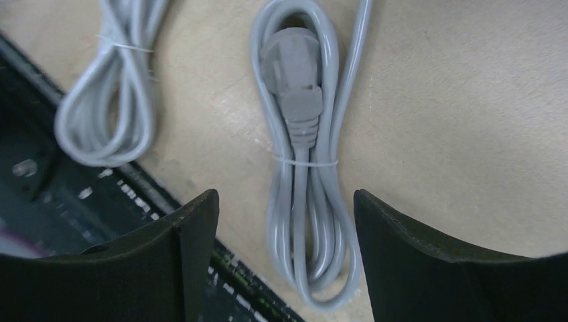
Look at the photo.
- the plug at (291, 54) span: 5.8 cm
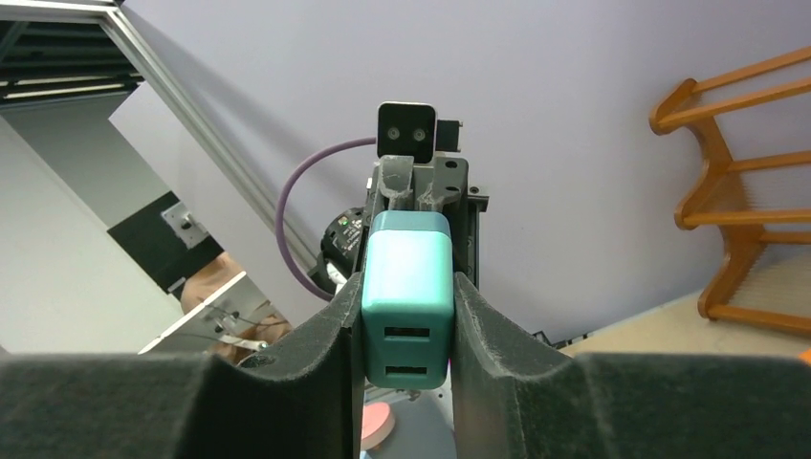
- the teal two-port plug at (406, 301) span: 5.6 cm
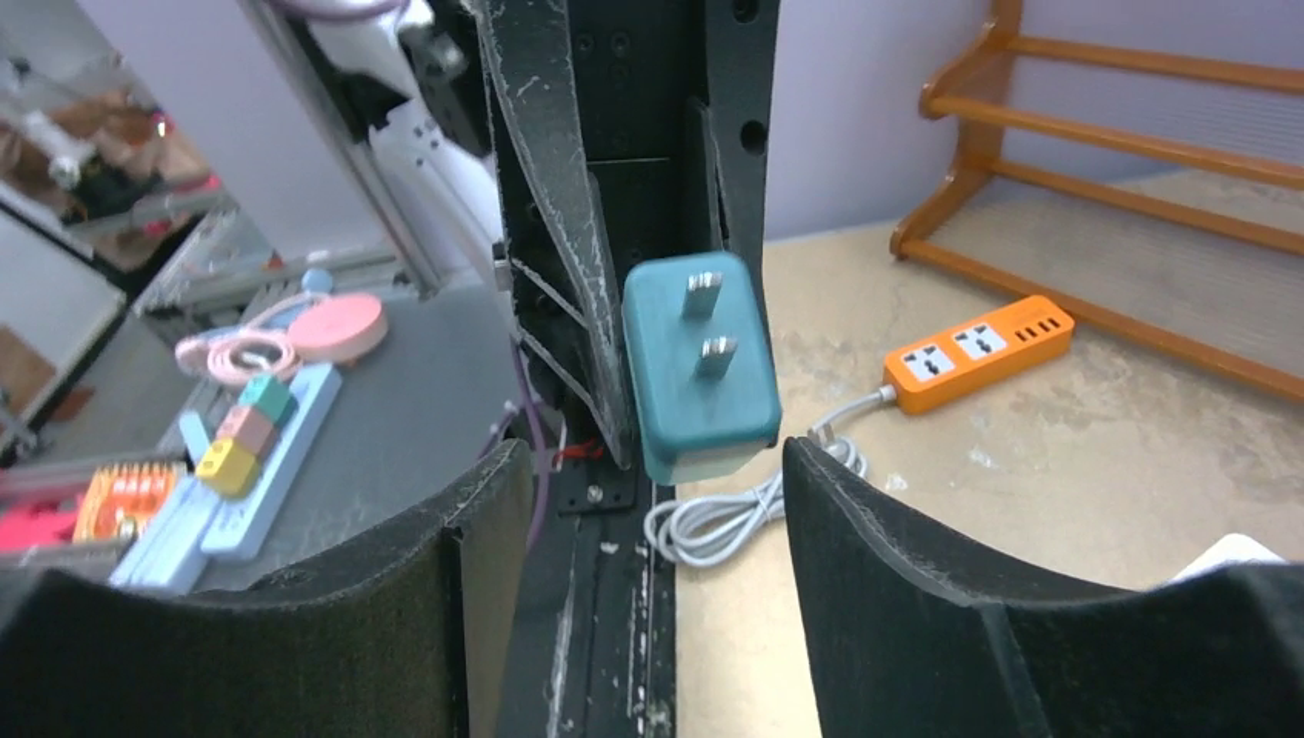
- the orange power strip at (1012, 339) span: 16.3 cm
